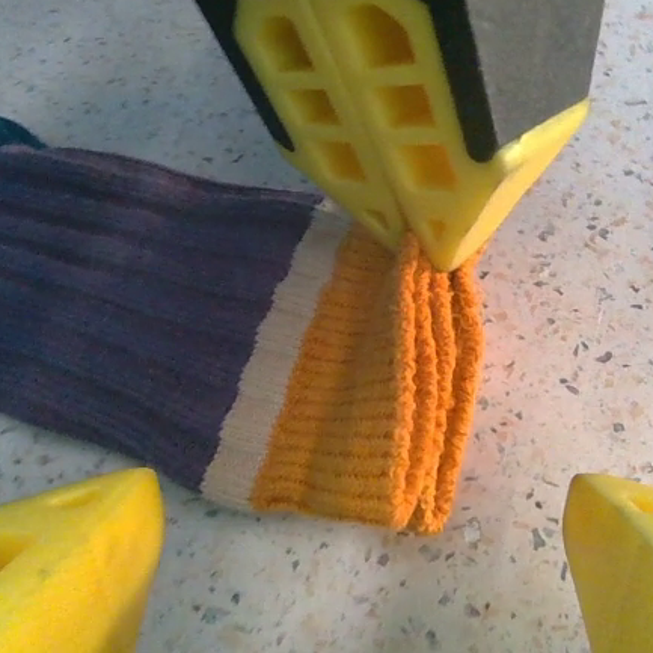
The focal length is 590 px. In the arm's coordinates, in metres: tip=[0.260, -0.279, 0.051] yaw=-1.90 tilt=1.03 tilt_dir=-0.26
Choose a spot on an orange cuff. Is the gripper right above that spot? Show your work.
Orange cuff: at (368, 382)
Going straight down, the gripper lands at: (370, 520)
Gap right in the picture ≈ -0.001 m
Gap up in the picture ≈ 0.026 m
Picture right, in the arm's axes = (cos(yaw), sin(yaw)) = (cos(-1.90), sin(-1.90)) = (-0.323, -0.946)
Picture up, in the arm's axes = (-sin(yaw), cos(yaw)) = (0.946, -0.323)
Move = gap right × picture right + gap up × picture up = -0.001 × (-0.323, -0.946) + 0.026 × (0.946, -0.323) = (0.025, -0.007) m
New position = tip + move = (0.260, -0.279) + (0.025, -0.007) = (0.285, -0.286) m
Length of the move = √(0.025² + (-0.007)²) = 0.026 m
Lined up (within 0.02 m)? 0.026 ≥ 0.02, so no
